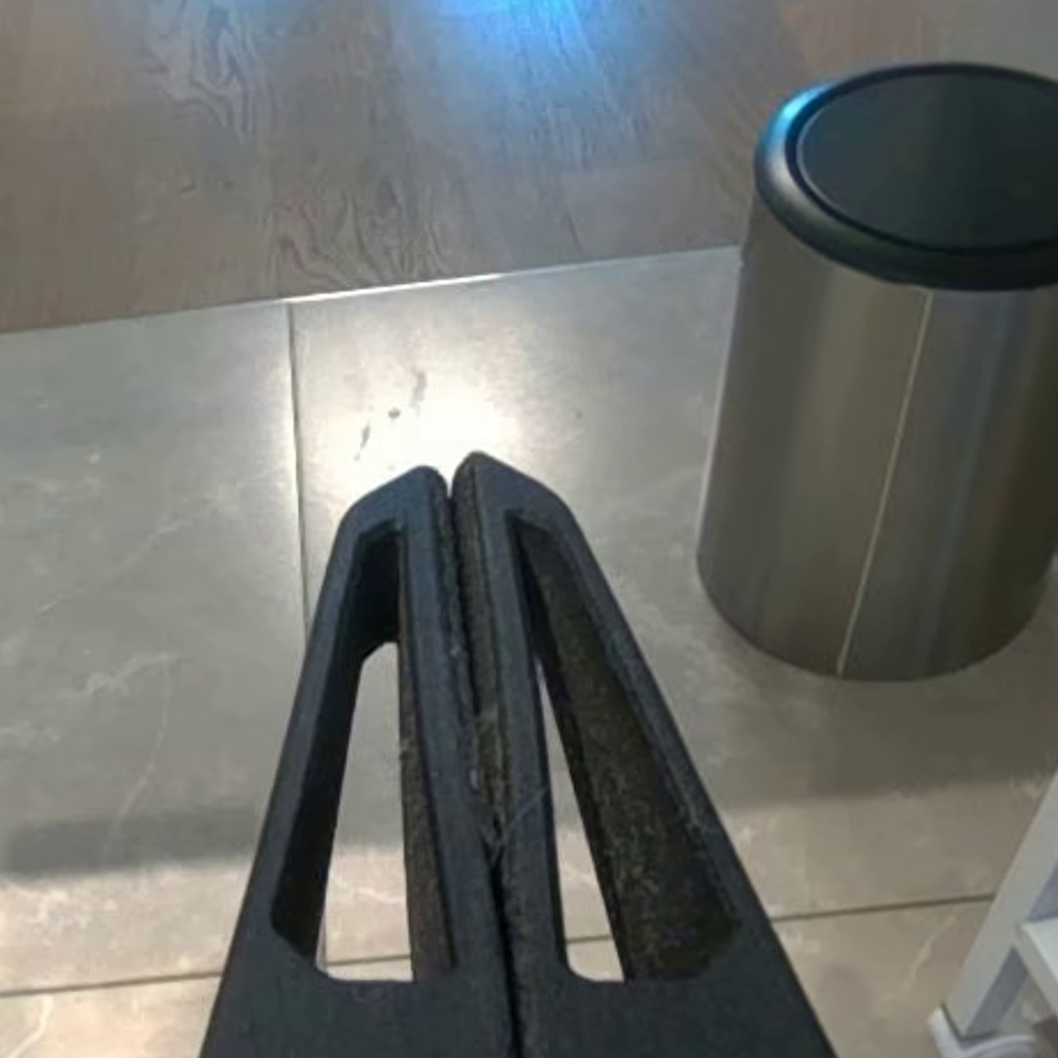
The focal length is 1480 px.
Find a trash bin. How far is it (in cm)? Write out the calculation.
Position in the image: (955, 180)
Opposite edges: (806, 667), (995, 67)
Apparent size = √((995 - 806)² + (667 - 67)²) = 629 px
Real size ≈ 35.4 cm
Distance from the camera = focal length · real size / apparent size = 1480 · 35.4 / 629 = 83.3 cm
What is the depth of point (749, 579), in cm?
90.3
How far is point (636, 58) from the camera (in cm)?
137.7
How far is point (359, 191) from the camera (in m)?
1.280
